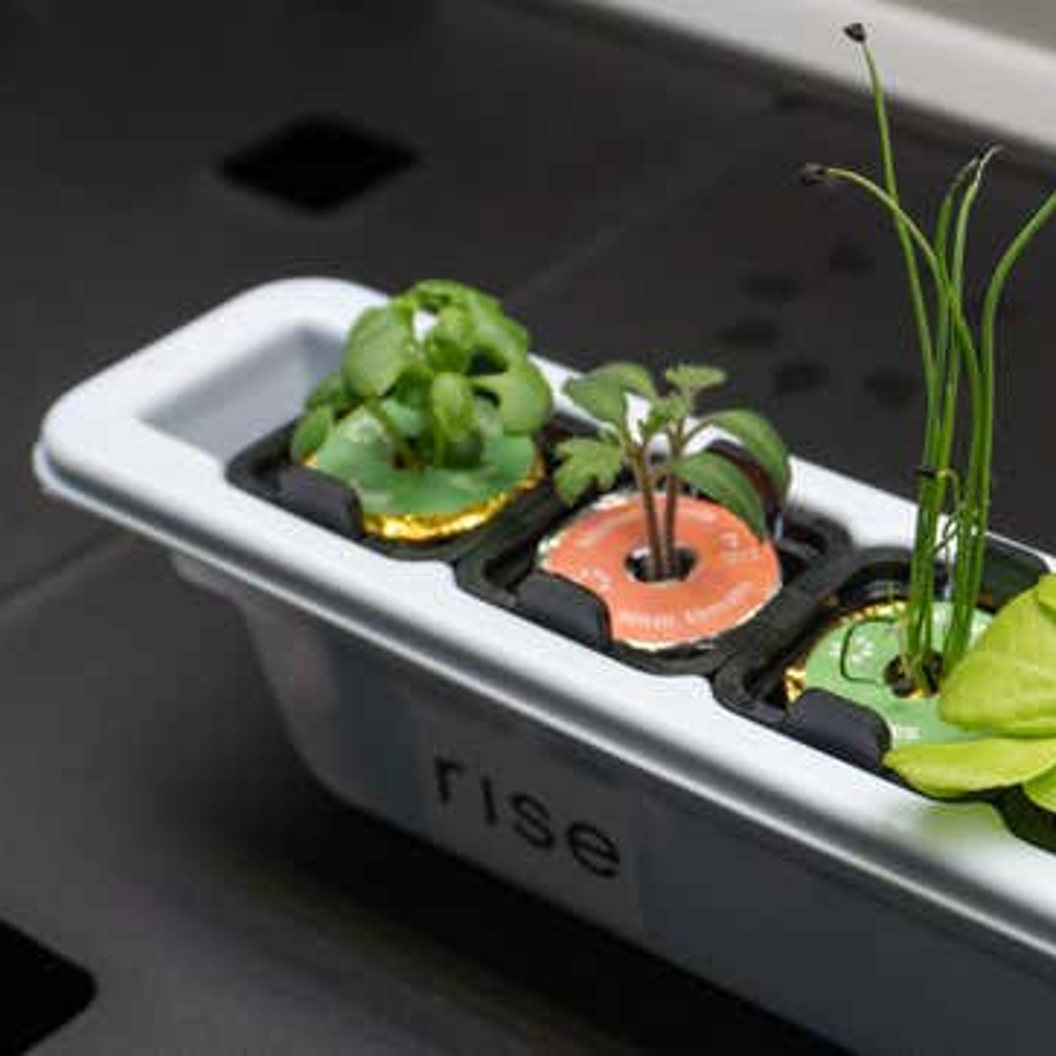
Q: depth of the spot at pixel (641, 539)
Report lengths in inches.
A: Roughly 21.7in
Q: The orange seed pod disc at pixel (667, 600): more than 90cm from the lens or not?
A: No
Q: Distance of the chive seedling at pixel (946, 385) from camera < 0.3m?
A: No
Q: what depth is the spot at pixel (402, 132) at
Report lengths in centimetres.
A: Roughly 80.1cm
